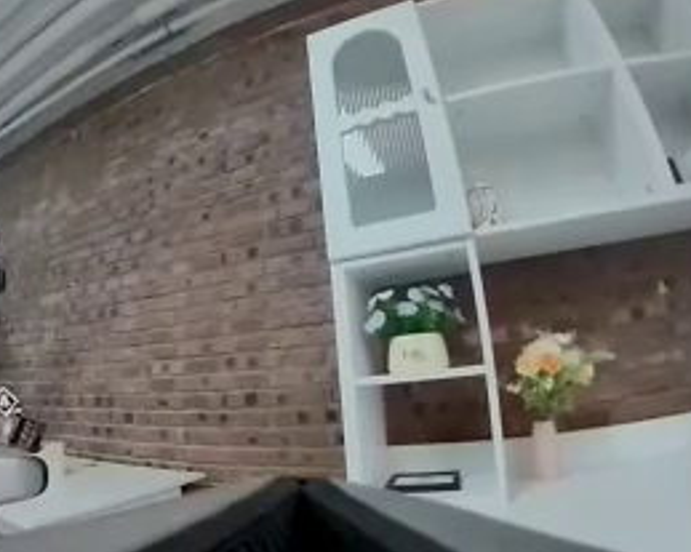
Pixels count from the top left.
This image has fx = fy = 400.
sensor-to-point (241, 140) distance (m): 1.42
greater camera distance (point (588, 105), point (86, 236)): point (86, 236)
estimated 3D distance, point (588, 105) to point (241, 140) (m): 1.13
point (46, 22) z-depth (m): 1.66
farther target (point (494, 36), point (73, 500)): point (494, 36)
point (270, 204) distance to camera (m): 1.32
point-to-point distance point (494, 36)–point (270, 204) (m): 0.86
